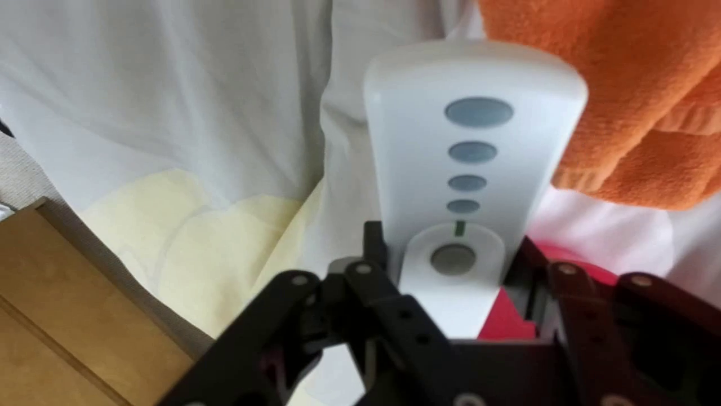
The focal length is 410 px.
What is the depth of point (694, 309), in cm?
10.5
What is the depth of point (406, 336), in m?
0.09
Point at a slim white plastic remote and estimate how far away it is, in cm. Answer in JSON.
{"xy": [474, 103], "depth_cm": 10.0}
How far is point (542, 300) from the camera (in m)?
0.13
